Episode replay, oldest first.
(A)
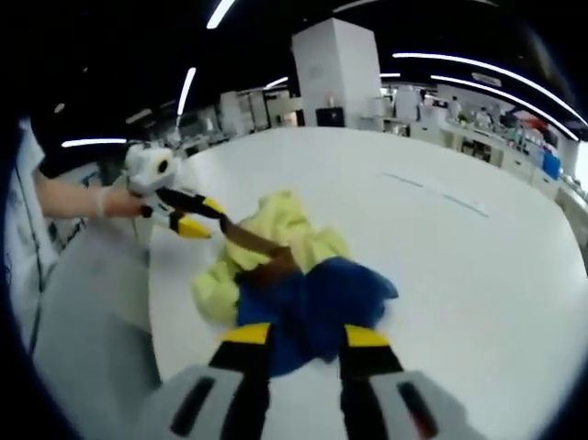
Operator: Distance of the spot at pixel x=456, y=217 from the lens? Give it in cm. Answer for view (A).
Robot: 27.2 cm
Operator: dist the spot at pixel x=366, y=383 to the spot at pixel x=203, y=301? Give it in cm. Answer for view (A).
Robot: 19.3 cm
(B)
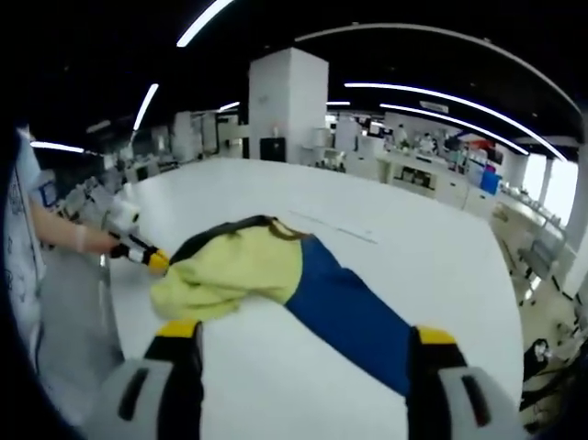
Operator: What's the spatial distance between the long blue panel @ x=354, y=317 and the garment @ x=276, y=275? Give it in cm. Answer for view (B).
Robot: 15.7 cm
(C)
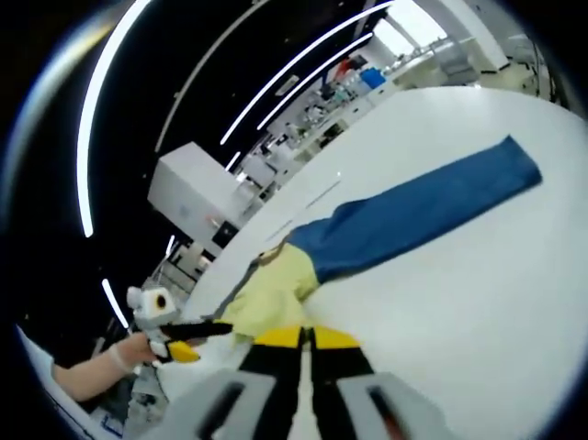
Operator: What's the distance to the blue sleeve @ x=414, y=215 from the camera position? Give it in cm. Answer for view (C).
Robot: 19.2 cm
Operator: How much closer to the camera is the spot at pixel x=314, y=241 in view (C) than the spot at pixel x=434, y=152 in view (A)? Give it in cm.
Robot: 26.1 cm
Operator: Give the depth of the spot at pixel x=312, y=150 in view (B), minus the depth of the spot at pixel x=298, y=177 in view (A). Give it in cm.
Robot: 241.5 cm
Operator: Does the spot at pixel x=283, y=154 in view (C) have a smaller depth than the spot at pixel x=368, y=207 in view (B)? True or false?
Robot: false
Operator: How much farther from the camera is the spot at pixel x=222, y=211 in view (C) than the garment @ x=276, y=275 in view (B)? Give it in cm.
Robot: 240.5 cm
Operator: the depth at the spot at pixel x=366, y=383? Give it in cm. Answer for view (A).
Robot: 5.4 cm
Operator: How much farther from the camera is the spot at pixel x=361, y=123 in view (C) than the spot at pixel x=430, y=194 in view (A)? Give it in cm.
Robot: 38.1 cm
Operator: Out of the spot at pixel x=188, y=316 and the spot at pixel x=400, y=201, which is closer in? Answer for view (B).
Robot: the spot at pixel x=188, y=316
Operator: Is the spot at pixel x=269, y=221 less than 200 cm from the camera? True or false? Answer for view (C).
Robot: true
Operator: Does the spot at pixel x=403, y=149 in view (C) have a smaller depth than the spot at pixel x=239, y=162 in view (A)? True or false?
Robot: true
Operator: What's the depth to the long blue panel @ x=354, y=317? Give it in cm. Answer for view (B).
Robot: 27.9 cm
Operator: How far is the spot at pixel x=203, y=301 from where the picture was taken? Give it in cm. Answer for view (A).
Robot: 18.9 cm
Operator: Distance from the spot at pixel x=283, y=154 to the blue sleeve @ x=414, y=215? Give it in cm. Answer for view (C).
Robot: 233.6 cm
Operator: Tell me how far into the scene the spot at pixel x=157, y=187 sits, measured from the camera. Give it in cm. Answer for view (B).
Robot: 97.3 cm
